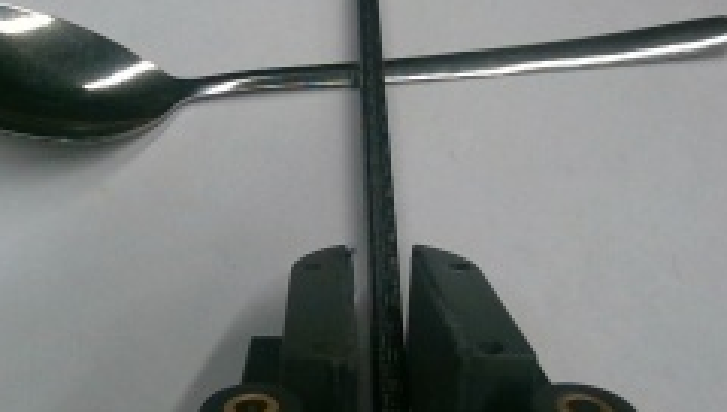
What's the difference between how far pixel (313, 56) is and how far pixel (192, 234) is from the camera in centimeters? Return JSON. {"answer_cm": 2.9}
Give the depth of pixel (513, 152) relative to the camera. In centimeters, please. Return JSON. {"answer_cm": 14.3}
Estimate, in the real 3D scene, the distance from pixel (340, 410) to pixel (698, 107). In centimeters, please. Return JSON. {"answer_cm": 12.6}
